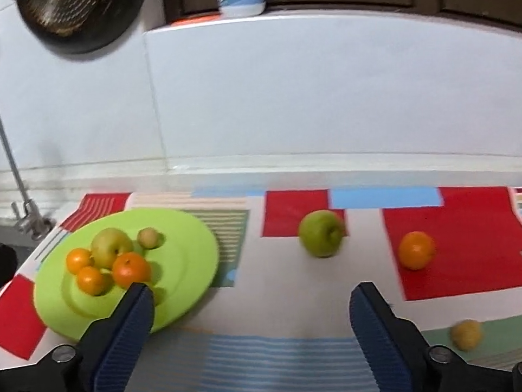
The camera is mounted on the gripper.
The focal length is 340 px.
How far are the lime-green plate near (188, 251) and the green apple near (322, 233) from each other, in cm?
I'd say 14.9 cm.

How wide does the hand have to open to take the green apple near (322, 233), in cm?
Probably around 5.2 cm.

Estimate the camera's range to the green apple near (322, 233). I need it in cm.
Approximately 34.1 cm.

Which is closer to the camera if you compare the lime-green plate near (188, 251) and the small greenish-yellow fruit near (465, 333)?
The closer one is the small greenish-yellow fruit.

